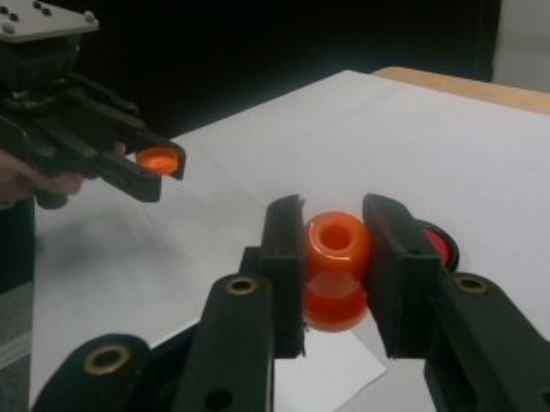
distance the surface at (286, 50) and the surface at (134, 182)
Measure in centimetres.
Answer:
It's about 71.3 cm.
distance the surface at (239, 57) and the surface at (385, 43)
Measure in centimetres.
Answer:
It's about 43.5 cm.
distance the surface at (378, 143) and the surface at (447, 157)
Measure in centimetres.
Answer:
It's about 7.7 cm.
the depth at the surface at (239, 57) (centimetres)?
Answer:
About 80.4 cm.
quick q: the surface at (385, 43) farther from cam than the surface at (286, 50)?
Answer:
Yes.
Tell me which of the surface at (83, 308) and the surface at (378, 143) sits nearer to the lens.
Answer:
The surface at (83, 308) is closest.
